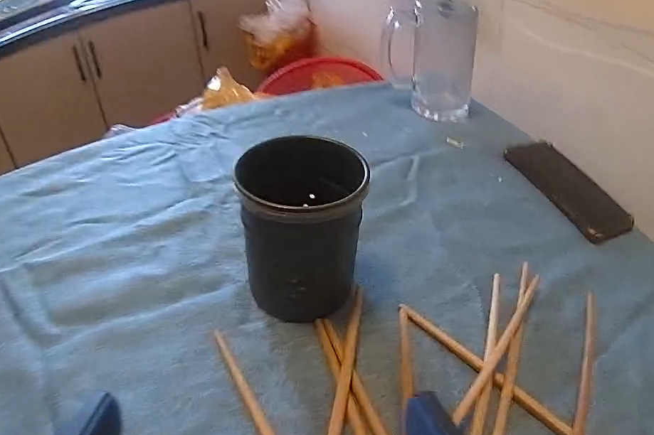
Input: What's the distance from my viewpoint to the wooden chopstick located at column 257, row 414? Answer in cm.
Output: About 24.6 centimetres.
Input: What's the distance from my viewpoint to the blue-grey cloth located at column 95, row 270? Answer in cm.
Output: About 35.1 centimetres.
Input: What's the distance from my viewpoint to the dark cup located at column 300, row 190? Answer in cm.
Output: About 29.1 centimetres.
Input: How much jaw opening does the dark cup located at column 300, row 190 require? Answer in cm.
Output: About 6.7 centimetres.
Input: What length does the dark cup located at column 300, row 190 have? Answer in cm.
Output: About 12.3 centimetres.
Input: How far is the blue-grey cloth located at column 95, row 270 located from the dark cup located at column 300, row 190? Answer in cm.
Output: About 18.5 centimetres.
